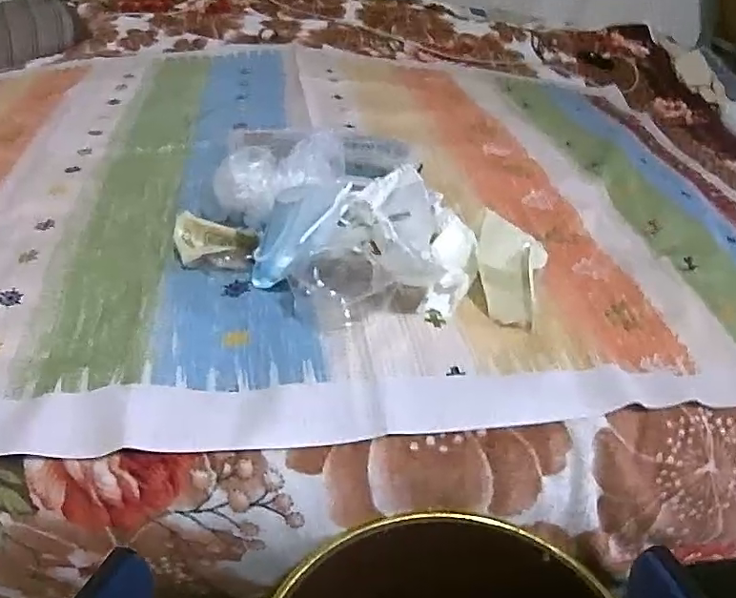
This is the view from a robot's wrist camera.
How far is the pale green carton at pixel column 510, row 278 from where the picture was taken, in inches? Return JSON.
Answer: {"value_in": 17.0}
If I'm looking through this camera, how far away is the spot at pixel column 397, row 506, in inches? Return JSON.
Answer: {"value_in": 14.1}
Depth estimate for the striped cloth at pixel column 19, row 296, please. Report lengths in inches. Return JSON.
Answer: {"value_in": 16.3}
How far apart are the pale green carton at pixel column 510, row 278 and the striped cloth at pixel column 19, row 296 in real space, point to point, in inches? Return JSON.
Answer: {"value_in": 15.3}
The spot at pixel column 462, row 572 or the spot at pixel column 90, row 465, which one's closer? Return JSON.
Answer: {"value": "spot at pixel column 90, row 465"}
